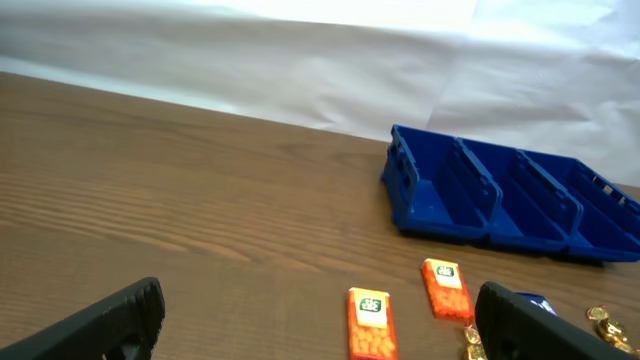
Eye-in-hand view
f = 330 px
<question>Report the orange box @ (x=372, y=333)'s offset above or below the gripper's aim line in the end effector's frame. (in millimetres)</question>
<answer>158 down</answer>
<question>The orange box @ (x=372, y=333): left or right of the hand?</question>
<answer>right</answer>
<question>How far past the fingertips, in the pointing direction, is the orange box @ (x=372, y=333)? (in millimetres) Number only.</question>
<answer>115</answer>
